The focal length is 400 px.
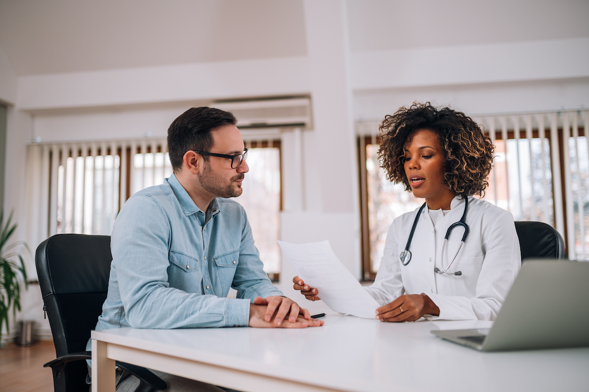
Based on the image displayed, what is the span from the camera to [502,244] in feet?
4.46

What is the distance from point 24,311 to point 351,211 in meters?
3.84

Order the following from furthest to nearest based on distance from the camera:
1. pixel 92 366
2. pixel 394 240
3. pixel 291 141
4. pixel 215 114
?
1. pixel 291 141
2. pixel 394 240
3. pixel 215 114
4. pixel 92 366

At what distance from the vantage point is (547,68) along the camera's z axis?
389 centimetres

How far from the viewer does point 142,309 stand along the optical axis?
42.2 inches

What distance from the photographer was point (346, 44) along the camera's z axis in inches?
135

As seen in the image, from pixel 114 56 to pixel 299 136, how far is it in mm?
2159

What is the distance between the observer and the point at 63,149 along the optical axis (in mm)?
4832

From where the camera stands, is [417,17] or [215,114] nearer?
[215,114]

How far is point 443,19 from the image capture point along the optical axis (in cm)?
378

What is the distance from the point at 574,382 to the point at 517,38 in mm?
4135

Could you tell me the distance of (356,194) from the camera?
4.16 m

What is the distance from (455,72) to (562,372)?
3.84m

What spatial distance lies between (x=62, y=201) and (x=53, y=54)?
5.47 ft

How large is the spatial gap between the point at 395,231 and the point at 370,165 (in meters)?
2.71

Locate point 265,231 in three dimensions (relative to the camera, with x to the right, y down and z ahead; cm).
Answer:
(-32, 39, 445)

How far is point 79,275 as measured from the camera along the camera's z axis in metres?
1.38

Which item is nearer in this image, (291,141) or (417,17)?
(417,17)

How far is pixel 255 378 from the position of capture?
0.71 metres

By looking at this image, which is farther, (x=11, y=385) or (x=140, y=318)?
(x=11, y=385)

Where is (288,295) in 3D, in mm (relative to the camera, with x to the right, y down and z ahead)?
(-48, 847, 3443)

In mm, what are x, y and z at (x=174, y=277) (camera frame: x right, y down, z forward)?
(-378, 259, 1279)

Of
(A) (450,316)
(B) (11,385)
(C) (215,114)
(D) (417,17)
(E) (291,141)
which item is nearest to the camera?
(A) (450,316)
